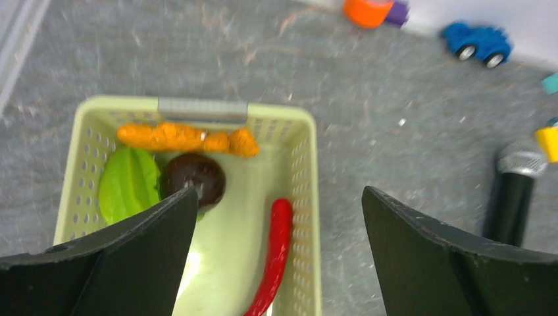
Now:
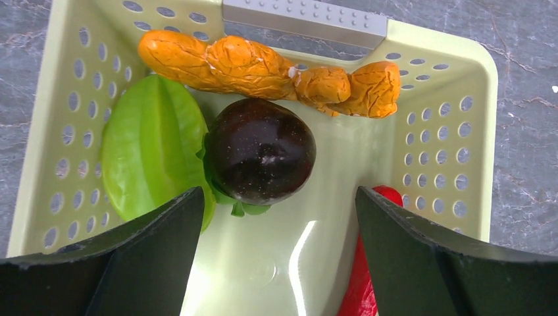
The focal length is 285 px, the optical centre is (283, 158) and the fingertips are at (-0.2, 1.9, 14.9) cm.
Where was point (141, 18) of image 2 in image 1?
[119, 118]
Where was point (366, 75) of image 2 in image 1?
[234, 136]
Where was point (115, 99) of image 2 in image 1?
[106, 162]
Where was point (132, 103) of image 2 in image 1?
[115, 163]
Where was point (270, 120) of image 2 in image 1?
[192, 165]
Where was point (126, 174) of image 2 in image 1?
[113, 203]
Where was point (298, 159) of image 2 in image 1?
[209, 184]
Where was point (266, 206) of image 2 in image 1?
[201, 214]
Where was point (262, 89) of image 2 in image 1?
[188, 147]
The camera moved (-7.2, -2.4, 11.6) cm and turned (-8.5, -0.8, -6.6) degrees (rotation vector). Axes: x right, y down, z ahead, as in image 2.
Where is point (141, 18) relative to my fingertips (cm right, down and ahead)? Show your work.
Match in image 1: (119, 118)
Lens distortion: small
With the camera's turn undone = (119, 118) rotated by (8.5, 0.8, 6.6) degrees = (127, 55)
Shift in y = 55 - 18 = 37 px
Pixels from centre = 55 - 158 = -103 px
Depth = (focal length × move down - pixels from centre × move ahead) / shift = (285 × (-2.4) - (-103) × 11.6) / 37 = (-684 - (-1194.8)) / 37 = 510.8 / 37 = 13.8 cm
Right of the camera = (x - centre x) × depth / focal length = (141 - 283) × 13.8 / 285 = -6.9 cm
Down from the camera = (y - centre y) × depth / focal length = (18 - 158) × 13.8 / 285 = -6.8 cm
From the fingertips = (right, down, depth) - fingertips = (-6.9, -6.8, 13.8) - (-0.2, 1.9, 14.9) = (-6.7, -8.7, -1.1) cm
Would the fingertips close on that exact spot? no
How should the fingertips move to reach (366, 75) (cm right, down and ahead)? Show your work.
Match in image 1: (234, 136)
Lens distortion: small
With the camera's turn undone = (234, 136) rotated by (8.5, 0.8, 6.6) degrees = (242, 87)
Shift in x = 242 - 366 = -124 px
Pixels from centre = 242 - 283 = -41 px
Depth = (focal length × move right - pixels from centre × move ahead) / shift = (285 × (-7.2) - (-41) × 11.6) / (-124) = (-2052 - (-475.6)) / (-124) = -1576.4 / (-124) = 12.7 cm
Right of the camera = (x - centre x) × depth / focal length = (366 - 283) × 12.7 / 285 = 3.7 cm
Down from the camera = (y - centre y) × depth / focal length = (75 - 158) × 12.7 / 285 = -3.7 cm
From the fingertips = (right, down, depth) - fingertips = (3.7, -3.7, 12.7) - (-0.2, 1.9, 14.9) = (3.9, -5.6, -2.2) cm
Would the fingertips close on that exact spot? no
